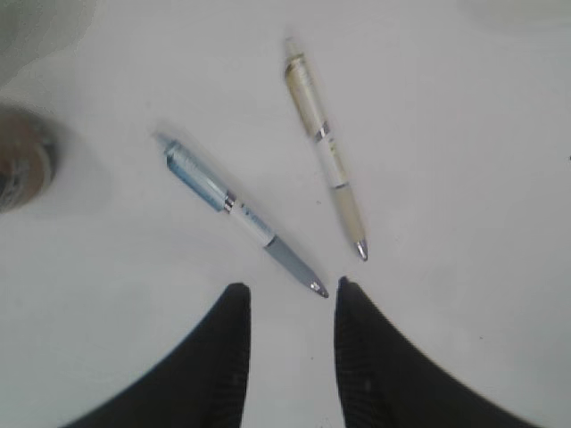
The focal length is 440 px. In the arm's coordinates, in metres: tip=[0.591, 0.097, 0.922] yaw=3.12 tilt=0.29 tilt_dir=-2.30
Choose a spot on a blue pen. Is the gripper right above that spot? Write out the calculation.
Blue pen: pixel (241, 215)
Spot straight below the gripper: (243, 213)
Offset right in the picture ~ -0.002 m
Offset up in the picture ~ -0.001 m
Picture right, in the arm's axes = (cos(yaw), sin(yaw)) = (cos(3.12), sin(3.12)) = (-1.000, 0.022)
Picture up, in the arm's axes = (-sin(yaw), cos(yaw)) = (-0.022, -1.000)
Move = offset right * picture right + offset up * picture up = -0.002 * (-1.000, 0.022) + (-0.001) * (-0.022, -1.000) = (0.002, 0.001) m
Target = tip + move = (0.591, 0.097) + (0.002, 0.001) = (0.593, 0.098) m
Distance to move = sqrt(0.002**2 + 0.001**2) = 0.002 m
Lined up (within 0.02 m)? 0.002 < 0.02, so yes
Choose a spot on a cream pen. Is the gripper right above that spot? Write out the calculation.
Cream pen: pixel (324, 148)
Spot straight below the gripper: (243, 213)
Offset right in the picture ~ 0.050 m
Offset up in the picture ~ 0.040 m
Picture right, in the arm's axes = (cos(yaw), sin(yaw)) = (cos(3.12), sin(3.12)) = (-1.000, 0.022)
Picture up, in the arm's axes = (-sin(yaw), cos(yaw)) = (-0.022, -1.000)
Move = offset right * picture right + offset up * picture up = 0.050 * (-1.000, 0.022) + 0.040 * (-0.022, -1.000) = (-0.051, -0.039) m
Target = tip + move = (0.591, 0.097) + (-0.051, -0.039) = (0.540, 0.058) m
Distance to move = sqrt((-0.051)**2 + (-0.039)**2) = 0.064 m
Lined up (within 0.02 m)? 0.064 >= 0.02, so no
